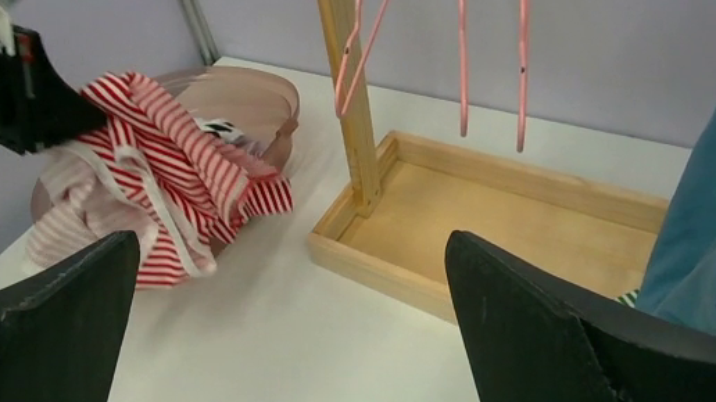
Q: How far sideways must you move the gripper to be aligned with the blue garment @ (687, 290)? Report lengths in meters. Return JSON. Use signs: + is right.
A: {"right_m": 0.295}
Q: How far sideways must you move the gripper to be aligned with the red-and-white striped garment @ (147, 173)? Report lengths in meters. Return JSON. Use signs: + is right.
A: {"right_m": -0.144}
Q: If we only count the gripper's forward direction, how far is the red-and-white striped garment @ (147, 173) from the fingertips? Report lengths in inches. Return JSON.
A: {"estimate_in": 10.3}
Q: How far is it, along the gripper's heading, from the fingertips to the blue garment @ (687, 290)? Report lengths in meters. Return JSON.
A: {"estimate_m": 0.109}
